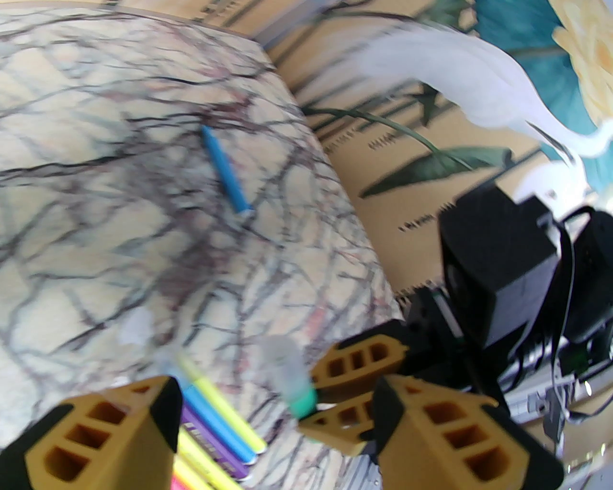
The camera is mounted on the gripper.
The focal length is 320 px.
Question: Say someone nudges the purple pen near x=194, y=426 straight away from the middle of the picture. Would it slide right or left?
A) left
B) right
Answer: A

Question: With a gradient filter shading the upper part of the frame, which of the purple pen near x=194, y=426 or the blue pen near x=220, y=161 receives heavier shading?
A) the purple pen
B) the blue pen
Answer: B

Question: Rotating the image by a full turn, which half holds the purple pen near x=194, y=426, left or right?
A) right
B) left
Answer: B

Question: To line up the gripper with the blue pen near x=220, y=161, which way, right or left, should the blue pen near x=220, y=161 be moved in the camera's view?
A) right
B) left
Answer: A

